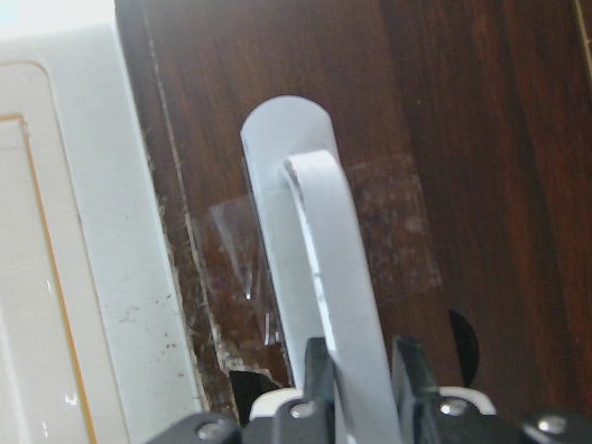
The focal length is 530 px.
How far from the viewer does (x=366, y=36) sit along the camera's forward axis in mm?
190

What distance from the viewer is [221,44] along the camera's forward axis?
183 mm

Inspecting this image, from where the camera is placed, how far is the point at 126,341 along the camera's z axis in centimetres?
19.7

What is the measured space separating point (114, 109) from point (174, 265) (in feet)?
0.204

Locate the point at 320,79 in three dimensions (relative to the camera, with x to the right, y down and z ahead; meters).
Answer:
(0.009, -0.050, 0.185)

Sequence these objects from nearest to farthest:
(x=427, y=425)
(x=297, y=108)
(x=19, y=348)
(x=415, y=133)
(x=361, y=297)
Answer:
(x=427, y=425), (x=361, y=297), (x=297, y=108), (x=19, y=348), (x=415, y=133)

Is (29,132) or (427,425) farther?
(29,132)

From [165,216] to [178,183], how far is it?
0.015 metres

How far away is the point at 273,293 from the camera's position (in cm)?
17.4

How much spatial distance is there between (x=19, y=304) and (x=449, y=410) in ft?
0.512

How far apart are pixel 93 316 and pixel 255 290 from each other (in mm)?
63

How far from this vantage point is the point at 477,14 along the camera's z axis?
0.219 m

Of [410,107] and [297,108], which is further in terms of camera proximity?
[410,107]

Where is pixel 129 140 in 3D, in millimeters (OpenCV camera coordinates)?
(-62, -30, 200)

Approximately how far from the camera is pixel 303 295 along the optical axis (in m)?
0.163

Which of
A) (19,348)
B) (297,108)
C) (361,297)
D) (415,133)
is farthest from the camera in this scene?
(415,133)

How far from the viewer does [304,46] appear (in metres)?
0.186

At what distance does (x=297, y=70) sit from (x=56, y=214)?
0.333ft

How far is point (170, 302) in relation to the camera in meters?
0.199

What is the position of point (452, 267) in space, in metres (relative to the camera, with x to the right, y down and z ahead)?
(0.064, 0.019, 0.212)

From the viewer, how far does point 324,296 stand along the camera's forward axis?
138 millimetres

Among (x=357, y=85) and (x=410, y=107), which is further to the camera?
(x=410, y=107)

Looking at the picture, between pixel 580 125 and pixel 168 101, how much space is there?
0.565 ft
